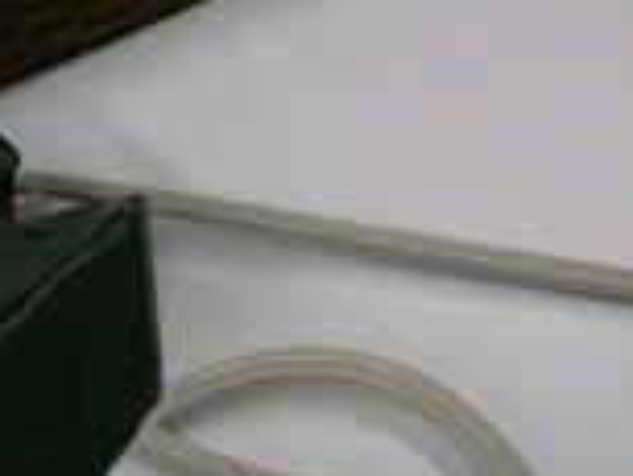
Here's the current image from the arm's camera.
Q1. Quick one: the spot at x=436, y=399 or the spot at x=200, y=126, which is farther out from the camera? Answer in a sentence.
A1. The spot at x=200, y=126 lies farther out.

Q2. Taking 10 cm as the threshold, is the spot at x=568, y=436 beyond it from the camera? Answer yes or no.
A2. yes

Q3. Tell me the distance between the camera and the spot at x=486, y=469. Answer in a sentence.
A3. The camera is 24.8 cm from the spot at x=486, y=469.

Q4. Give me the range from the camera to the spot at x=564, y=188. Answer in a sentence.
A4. The camera is 32.9 cm from the spot at x=564, y=188.

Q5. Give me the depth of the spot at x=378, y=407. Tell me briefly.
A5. 27.5 cm from the camera.

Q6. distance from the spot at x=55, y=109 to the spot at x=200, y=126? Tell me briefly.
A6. Around 7.4 cm.

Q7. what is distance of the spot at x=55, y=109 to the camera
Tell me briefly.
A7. Looks like 43.8 cm.

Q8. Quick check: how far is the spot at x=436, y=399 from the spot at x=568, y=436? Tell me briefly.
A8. Around 4.0 cm.

